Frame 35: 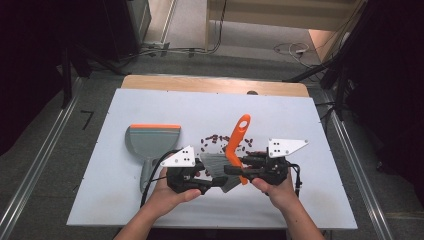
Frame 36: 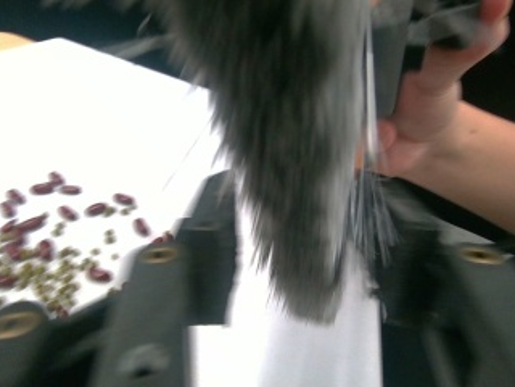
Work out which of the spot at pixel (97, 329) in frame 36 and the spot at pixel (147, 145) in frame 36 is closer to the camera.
the spot at pixel (97, 329) in frame 36
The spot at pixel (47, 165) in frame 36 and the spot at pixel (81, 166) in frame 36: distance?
27 millimetres
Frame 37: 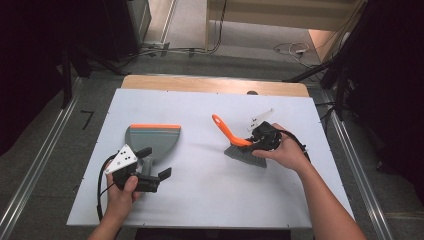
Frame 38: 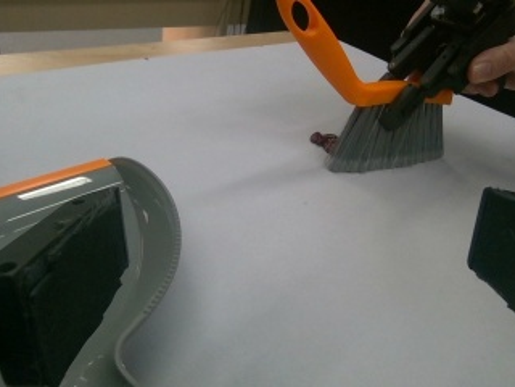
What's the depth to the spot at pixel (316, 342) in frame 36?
228 millimetres
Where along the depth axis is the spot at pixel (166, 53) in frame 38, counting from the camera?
493 millimetres
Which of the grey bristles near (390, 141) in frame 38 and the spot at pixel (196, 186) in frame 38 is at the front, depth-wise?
the spot at pixel (196, 186) in frame 38
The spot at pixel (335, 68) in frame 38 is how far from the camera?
266 millimetres
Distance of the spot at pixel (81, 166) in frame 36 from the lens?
310 millimetres
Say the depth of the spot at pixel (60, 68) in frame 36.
453 millimetres
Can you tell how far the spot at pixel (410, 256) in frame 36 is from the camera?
78 millimetres
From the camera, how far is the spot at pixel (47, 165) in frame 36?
302 millimetres
